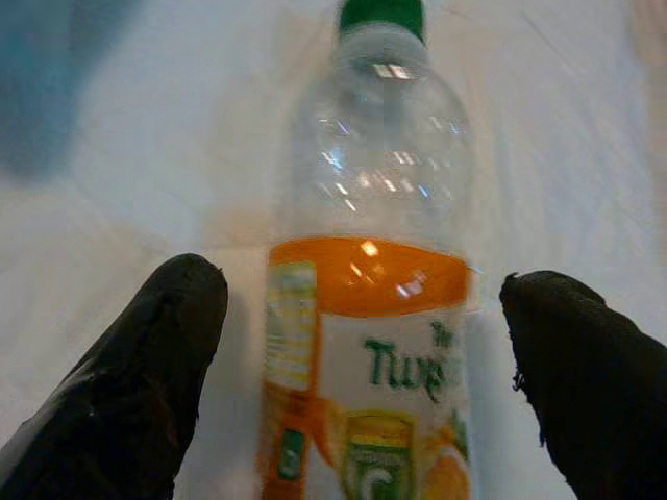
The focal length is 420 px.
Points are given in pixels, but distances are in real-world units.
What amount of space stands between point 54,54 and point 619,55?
0.230 meters

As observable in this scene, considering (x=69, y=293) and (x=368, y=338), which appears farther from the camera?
(x=69, y=293)

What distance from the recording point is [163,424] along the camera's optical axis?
0.216 feet

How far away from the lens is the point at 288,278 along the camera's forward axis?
9.6cm

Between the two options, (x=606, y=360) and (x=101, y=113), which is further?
(x=101, y=113)

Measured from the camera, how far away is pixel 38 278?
0.385ft

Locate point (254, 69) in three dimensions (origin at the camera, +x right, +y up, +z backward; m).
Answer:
(-0.027, 0.061, -0.146)

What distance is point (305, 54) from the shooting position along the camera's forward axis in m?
0.151

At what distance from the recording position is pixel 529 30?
184mm

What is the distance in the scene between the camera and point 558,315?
7.9 cm

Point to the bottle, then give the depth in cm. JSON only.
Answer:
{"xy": [370, 303], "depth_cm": 9.0}

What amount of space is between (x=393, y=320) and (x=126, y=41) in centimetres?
13.2

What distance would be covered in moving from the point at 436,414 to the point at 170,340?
0.181 feet

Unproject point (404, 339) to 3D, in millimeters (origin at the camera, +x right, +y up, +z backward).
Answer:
(15, -20, -89)

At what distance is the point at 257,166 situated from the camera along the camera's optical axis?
0.451ft

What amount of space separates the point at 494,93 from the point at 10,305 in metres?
0.179

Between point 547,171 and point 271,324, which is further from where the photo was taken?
point 547,171

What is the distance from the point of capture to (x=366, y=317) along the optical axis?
8.9 centimetres
